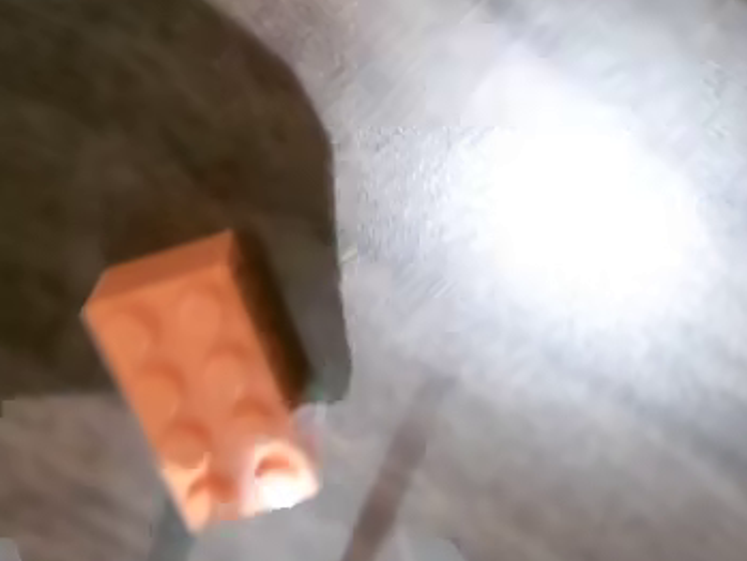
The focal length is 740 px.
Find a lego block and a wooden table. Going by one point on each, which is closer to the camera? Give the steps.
Lego block: at (202, 377), depth: about 8.6 cm
Wooden table: at (679, 425), depth: about 10.9 cm
Compare the depths: 8.6 < 10.9
Closer: lego block
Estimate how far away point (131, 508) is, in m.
0.108
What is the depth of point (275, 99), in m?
0.087
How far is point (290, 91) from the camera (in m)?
0.087
